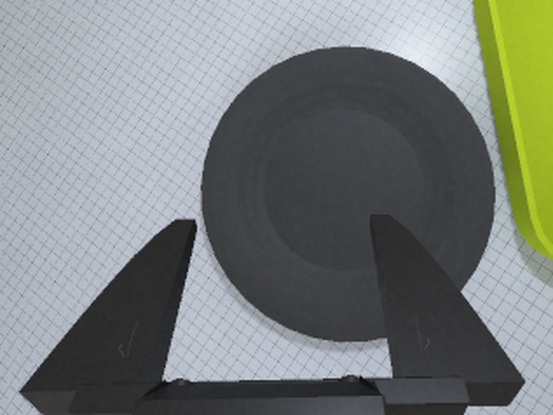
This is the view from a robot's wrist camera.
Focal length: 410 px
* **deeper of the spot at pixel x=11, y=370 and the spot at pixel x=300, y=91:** the spot at pixel x=11, y=370
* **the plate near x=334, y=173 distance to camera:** 14 inches
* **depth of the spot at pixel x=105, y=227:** 17 inches
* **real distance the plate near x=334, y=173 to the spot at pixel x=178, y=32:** 8 inches
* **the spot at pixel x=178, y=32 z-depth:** 15 inches
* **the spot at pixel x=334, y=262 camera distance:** 15 inches
